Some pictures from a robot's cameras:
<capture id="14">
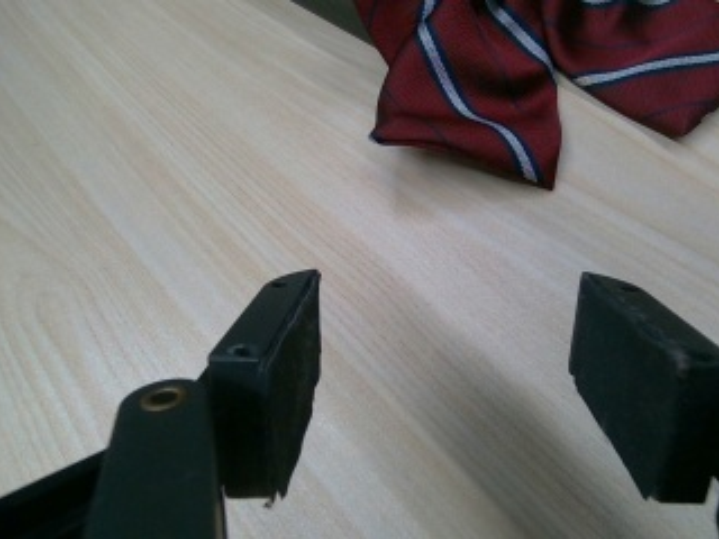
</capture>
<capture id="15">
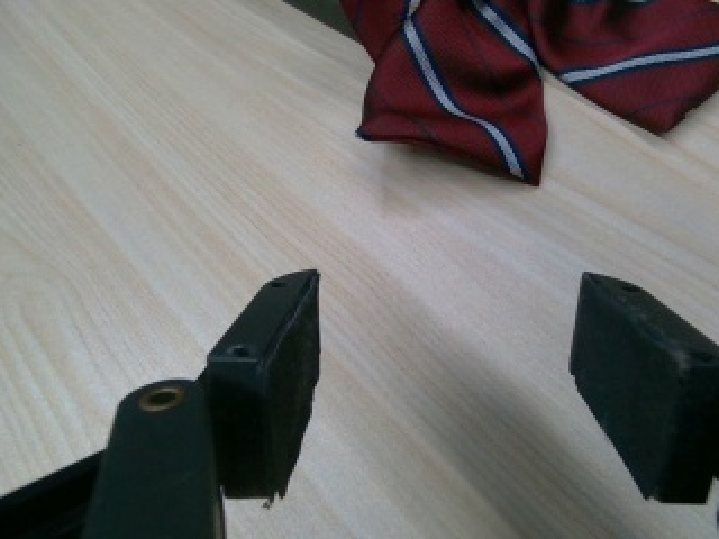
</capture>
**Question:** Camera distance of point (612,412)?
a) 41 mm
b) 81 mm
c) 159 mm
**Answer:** b

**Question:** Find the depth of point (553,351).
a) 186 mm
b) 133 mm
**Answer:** b

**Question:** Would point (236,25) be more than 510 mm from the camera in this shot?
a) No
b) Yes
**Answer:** a

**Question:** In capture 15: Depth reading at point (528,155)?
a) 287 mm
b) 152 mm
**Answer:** b

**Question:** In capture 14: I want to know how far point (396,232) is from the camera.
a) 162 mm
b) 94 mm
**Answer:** a

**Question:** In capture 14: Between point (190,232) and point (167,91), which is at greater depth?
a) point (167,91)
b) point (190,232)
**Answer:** a

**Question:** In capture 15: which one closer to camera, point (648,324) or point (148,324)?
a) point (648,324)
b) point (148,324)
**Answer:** a

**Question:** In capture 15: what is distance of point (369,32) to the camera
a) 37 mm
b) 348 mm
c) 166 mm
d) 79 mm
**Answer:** c

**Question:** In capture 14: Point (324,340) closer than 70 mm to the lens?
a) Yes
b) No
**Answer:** b

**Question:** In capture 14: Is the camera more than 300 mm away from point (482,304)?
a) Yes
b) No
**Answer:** b

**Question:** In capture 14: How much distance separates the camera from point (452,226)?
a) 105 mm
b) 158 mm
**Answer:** b

